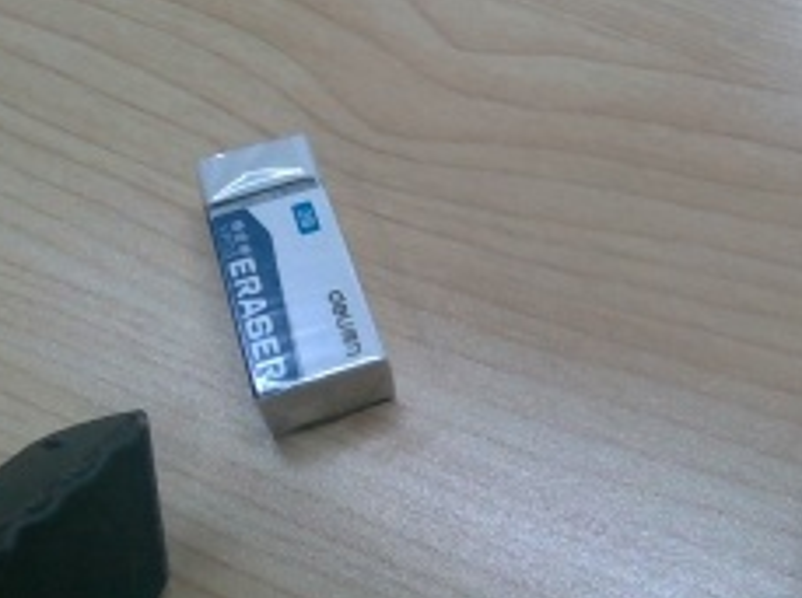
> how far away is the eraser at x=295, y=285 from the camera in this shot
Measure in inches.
Around 4.1in.
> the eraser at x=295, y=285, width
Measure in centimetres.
Around 1.7cm.
